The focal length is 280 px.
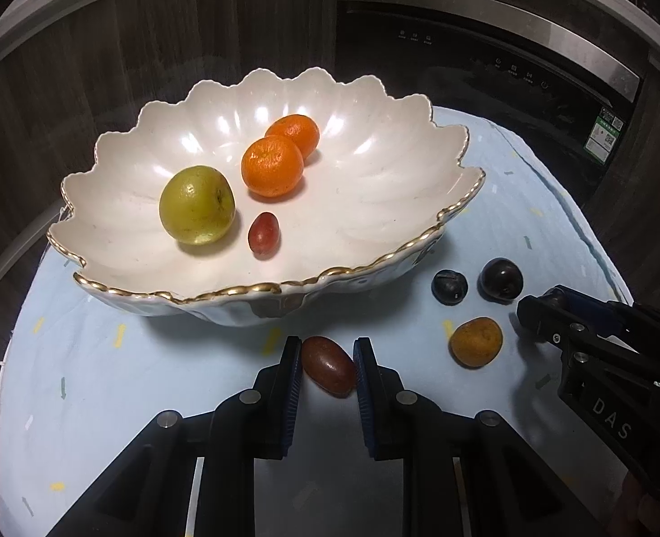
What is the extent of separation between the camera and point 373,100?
22.2 cm

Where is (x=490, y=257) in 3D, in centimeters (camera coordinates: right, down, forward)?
(11.5, -0.8, 17.5)

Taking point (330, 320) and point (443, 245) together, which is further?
point (443, 245)

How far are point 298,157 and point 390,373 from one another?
15.0cm

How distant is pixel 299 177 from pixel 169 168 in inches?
4.99

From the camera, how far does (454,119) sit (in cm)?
31.8

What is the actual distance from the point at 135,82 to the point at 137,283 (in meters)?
0.432

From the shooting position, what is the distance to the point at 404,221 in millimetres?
163

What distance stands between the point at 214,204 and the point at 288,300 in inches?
3.53

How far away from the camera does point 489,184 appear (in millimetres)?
231

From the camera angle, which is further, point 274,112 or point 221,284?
point 274,112

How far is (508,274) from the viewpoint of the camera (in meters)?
0.142

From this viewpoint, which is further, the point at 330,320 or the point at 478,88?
the point at 478,88

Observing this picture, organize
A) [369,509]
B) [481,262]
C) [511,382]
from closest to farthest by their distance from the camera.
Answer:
[369,509] → [511,382] → [481,262]

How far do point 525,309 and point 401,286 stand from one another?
0.079 m

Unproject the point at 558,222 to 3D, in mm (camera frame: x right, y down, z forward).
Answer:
(227, -47, 203)

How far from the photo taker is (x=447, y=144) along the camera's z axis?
0.543ft

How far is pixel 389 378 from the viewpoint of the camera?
0.088m

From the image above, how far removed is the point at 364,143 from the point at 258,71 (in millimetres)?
147

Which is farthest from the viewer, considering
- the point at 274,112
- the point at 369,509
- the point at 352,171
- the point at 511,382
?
the point at 274,112

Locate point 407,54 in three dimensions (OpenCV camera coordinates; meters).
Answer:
(0.148, -0.406, 0.394)

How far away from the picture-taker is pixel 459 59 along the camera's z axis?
33.4 centimetres

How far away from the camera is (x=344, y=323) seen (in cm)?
14.4
